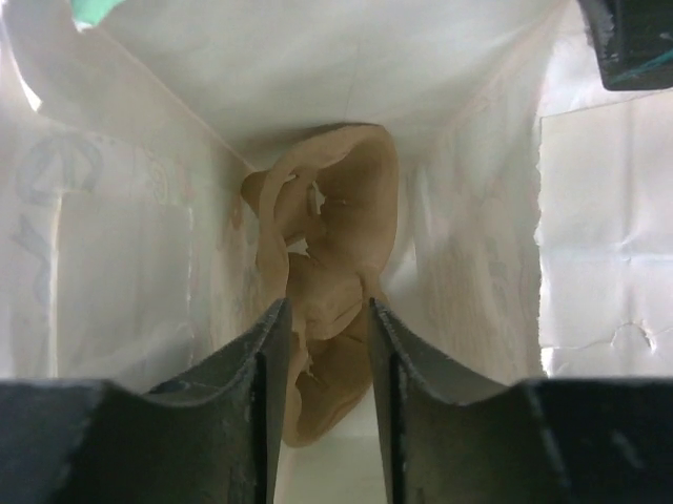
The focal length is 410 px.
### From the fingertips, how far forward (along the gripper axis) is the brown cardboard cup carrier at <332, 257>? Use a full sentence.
The remaining forward travel before the fingers are even with the brown cardboard cup carrier at <332, 257> is 7.4 cm.

